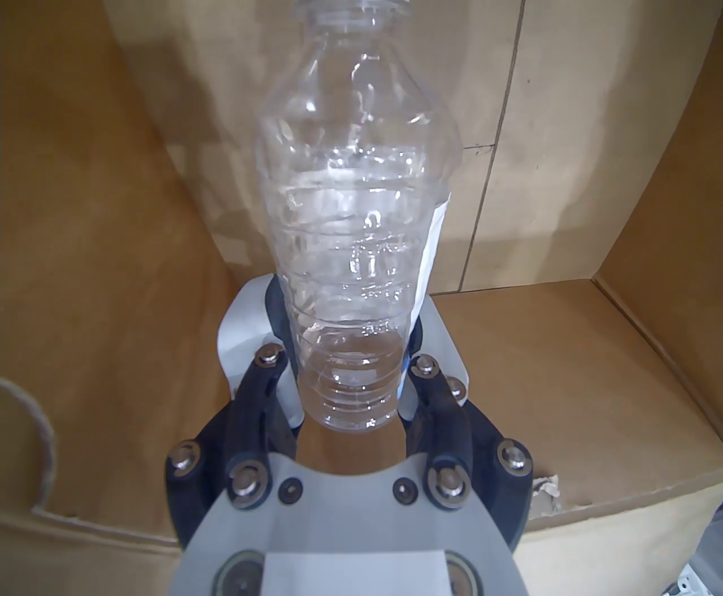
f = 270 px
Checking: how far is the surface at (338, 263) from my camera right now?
The surface at (338, 263) sits about 79 millimeters away.
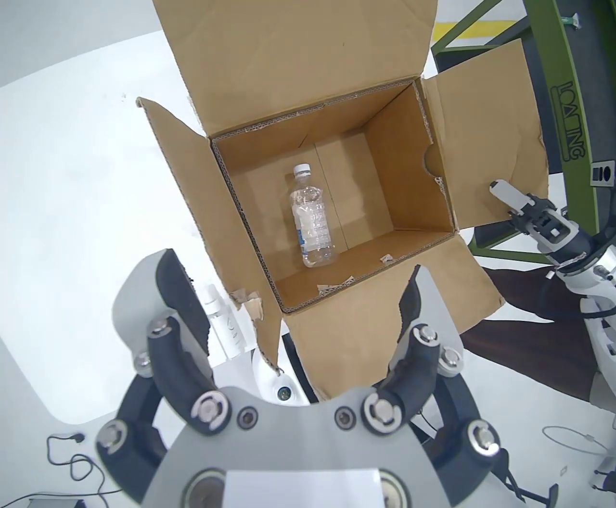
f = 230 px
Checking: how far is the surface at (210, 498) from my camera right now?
The surface at (210, 498) sits about 47 millimeters away.
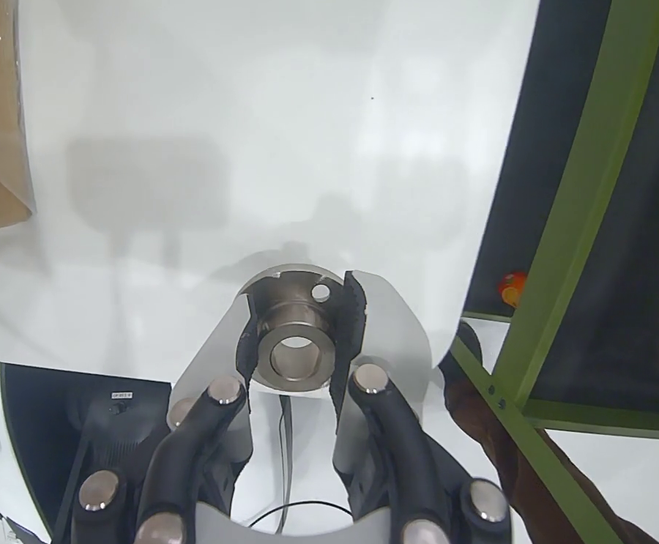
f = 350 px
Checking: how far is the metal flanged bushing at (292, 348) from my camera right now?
The metal flanged bushing at (292, 348) sits about 122 millimeters away.
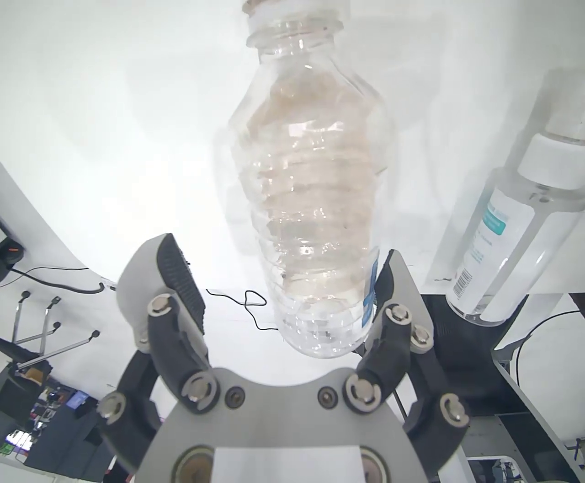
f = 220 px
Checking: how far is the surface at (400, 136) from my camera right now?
The surface at (400, 136) sits about 110 millimeters away.
